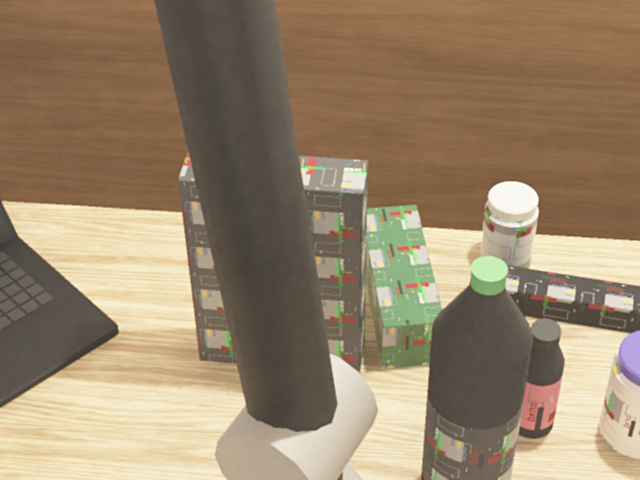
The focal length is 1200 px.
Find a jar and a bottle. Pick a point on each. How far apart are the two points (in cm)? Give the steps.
Jar: pixel (510, 224), depth ≈ 136.9 cm
Bottle: pixel (476, 380), depth ≈ 102.3 cm
Gap in the image plane ≈ 16.1 cm
Depth gap = 136.9 - 102.3 = 34.6 cm
Straight-line distance = √(gap in the image plane² + depth gap²) = √(16.1² + 34.6²) = 38.2 cm
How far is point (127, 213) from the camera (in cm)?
152.5
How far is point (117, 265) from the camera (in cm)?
145.4
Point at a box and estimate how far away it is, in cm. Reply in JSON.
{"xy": [400, 286], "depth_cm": 132.5}
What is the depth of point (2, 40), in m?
1.74
